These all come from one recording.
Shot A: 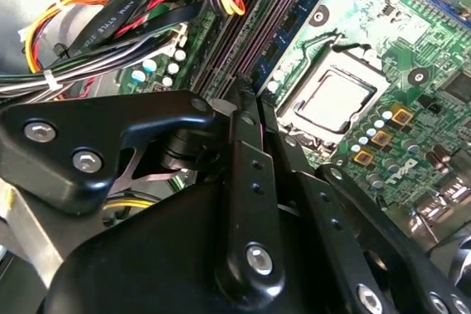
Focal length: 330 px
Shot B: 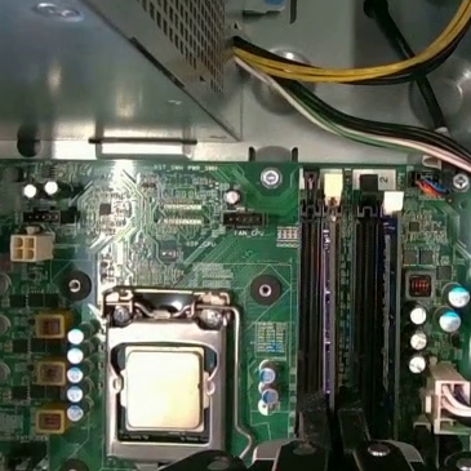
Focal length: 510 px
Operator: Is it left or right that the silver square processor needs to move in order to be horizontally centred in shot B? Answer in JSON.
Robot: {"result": "right"}
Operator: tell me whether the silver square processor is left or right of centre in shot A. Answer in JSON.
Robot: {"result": "right"}
